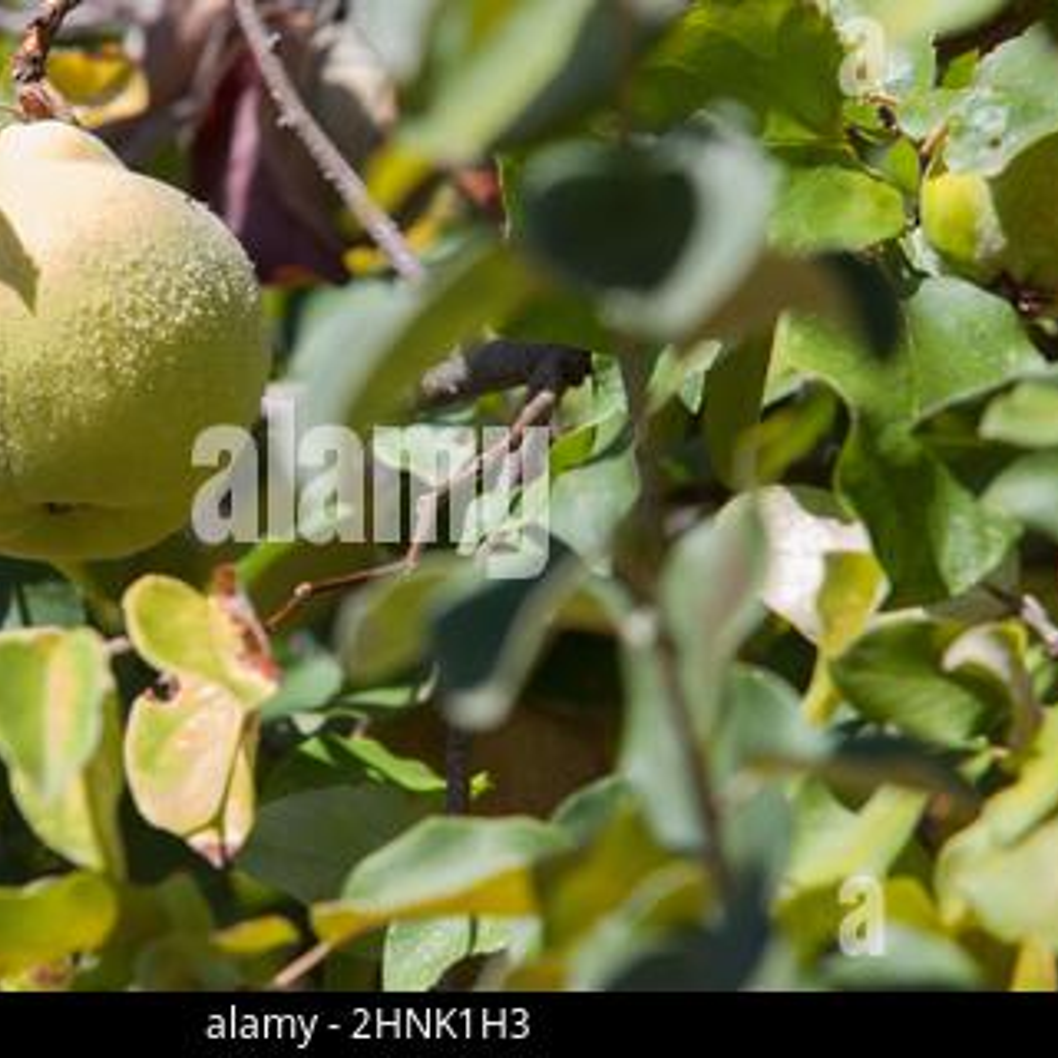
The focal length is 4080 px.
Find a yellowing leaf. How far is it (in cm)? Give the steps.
Location: (196, 715)
Edge pixels: (183, 583), (209, 861)
Apparent size = √((209 - 183)² + (861 - 583)²) = 279 px
Physical size ≈ 5.3 cm
Depth = focal length · physical size / apparent size = 4080 · 5.3 / 279 = 77.5 cm
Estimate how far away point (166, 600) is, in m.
0.78
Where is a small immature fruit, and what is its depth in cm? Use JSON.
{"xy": [54, 348], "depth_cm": 80.9}
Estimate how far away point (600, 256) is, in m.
0.59
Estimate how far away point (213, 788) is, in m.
0.78
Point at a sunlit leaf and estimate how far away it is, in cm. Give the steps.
Location: (441, 874)
Edge pixels: (315, 914), (563, 838)
Apparent size = √((563 - 315)² + (914 - 838)²) = 259 px
Physical size ≈ 4.4 cm
Depth = focal length · physical size / apparent size = 4080 · 4.4 / 259 = 69.3 cm
